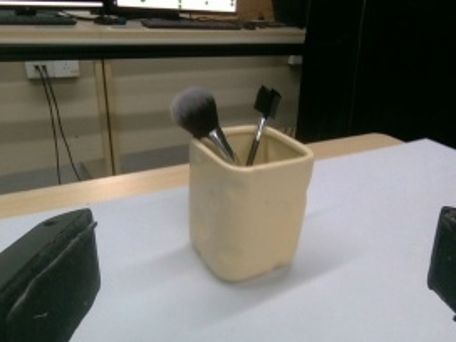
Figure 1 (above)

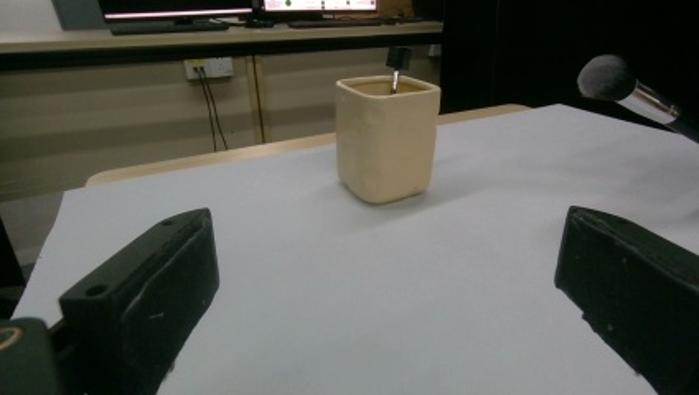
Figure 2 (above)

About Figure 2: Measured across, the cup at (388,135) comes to 96 millimeters.
